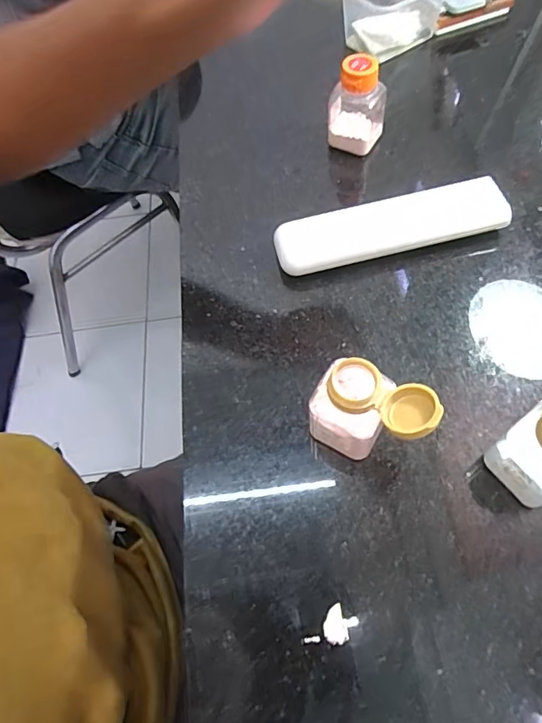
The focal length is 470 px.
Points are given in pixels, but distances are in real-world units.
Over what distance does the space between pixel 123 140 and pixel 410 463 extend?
2.429ft

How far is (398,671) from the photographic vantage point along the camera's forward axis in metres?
0.248

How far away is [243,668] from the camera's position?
0.841 feet

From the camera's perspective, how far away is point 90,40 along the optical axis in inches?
9.63

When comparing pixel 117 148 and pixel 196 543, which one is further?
pixel 117 148

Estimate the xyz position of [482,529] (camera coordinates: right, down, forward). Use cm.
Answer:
(12.3, 9.6, 27.4)

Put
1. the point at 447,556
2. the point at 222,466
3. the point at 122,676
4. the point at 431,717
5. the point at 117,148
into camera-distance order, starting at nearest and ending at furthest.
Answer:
1. the point at 431,717
2. the point at 447,556
3. the point at 222,466
4. the point at 122,676
5. the point at 117,148

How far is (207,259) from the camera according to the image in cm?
38.3

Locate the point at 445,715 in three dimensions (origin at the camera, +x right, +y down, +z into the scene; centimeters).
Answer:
(8.6, 17.4, 23.8)

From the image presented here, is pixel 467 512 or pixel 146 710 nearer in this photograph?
pixel 467 512

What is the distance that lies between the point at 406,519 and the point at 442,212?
0.229 meters

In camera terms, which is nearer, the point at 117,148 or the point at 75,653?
the point at 75,653

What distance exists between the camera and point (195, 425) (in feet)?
1.048

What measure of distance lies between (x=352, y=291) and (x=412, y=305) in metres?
0.046

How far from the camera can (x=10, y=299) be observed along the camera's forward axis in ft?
4.287

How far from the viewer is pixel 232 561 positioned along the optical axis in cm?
28.0

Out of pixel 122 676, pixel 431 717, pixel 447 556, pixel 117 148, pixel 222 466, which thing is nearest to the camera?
pixel 431 717

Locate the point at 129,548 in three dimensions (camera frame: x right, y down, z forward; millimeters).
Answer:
(-136, 179, 470)

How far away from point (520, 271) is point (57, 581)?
0.398m

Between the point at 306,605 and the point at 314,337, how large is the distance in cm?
17.0

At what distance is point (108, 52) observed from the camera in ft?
0.817

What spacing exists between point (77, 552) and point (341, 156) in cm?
39.7

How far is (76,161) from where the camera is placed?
79.4 cm
